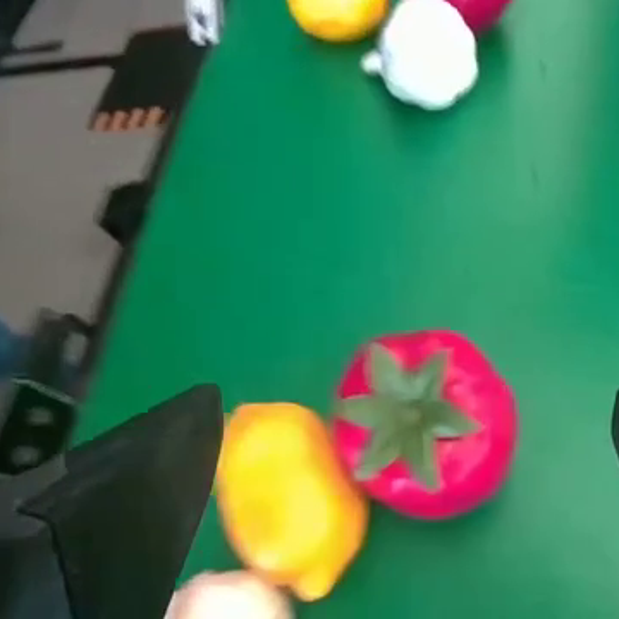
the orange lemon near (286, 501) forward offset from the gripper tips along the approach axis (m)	0.06
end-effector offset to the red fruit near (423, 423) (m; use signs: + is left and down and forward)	[-0.01, 0.04, 0.06]
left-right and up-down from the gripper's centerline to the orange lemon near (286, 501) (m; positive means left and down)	[0.04, 0.07]
